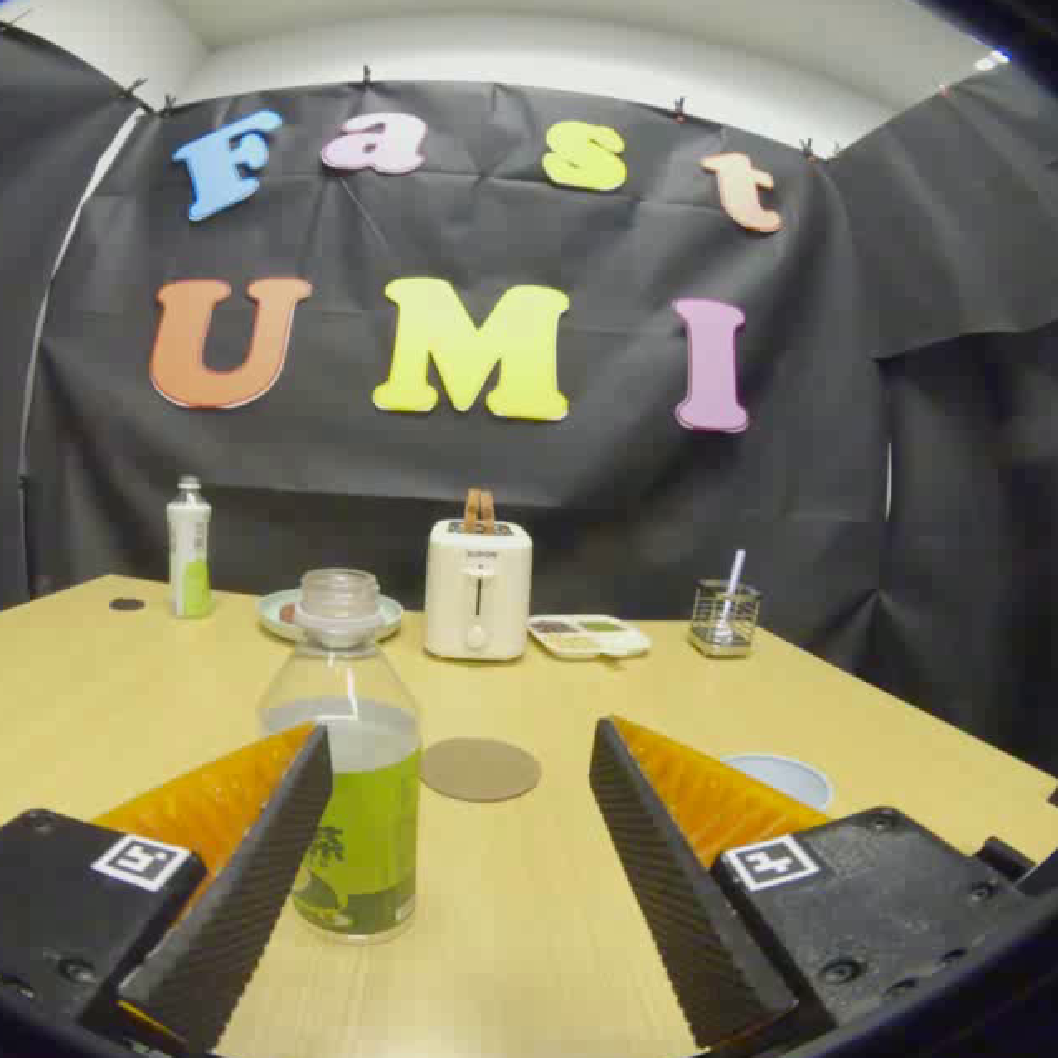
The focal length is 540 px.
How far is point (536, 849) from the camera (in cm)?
26.3
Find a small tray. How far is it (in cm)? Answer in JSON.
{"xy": [587, 635], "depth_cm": 68.7}
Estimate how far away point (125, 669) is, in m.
0.450
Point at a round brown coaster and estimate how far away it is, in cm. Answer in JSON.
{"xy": [480, 771], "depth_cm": 35.8}
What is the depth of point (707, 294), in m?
0.898
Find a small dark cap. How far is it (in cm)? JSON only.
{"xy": [125, 602], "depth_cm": 66.9}
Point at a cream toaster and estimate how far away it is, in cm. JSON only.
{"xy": [480, 587], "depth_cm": 60.0}
